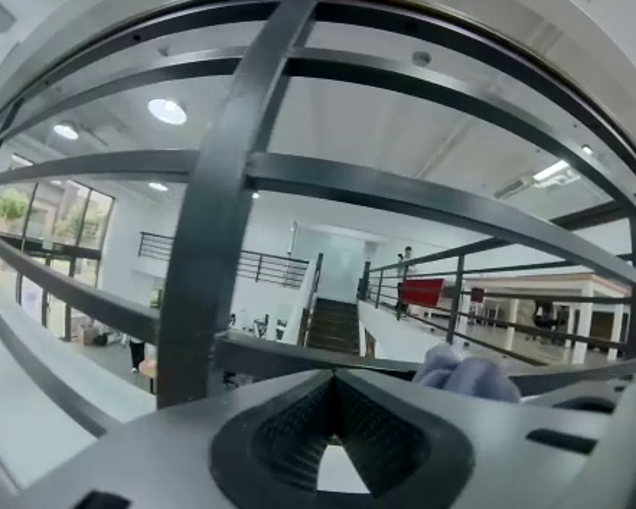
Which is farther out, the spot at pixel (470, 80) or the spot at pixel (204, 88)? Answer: spot at pixel (204, 88)
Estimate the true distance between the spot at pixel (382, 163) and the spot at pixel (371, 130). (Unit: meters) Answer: 1.27
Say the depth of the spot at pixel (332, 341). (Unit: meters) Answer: 4.88
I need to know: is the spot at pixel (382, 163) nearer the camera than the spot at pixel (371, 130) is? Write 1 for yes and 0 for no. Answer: 0
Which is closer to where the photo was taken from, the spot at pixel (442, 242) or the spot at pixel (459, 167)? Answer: spot at pixel (459, 167)
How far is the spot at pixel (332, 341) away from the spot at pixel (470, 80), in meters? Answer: 5.63
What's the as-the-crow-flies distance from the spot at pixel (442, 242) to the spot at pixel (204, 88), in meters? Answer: 7.40
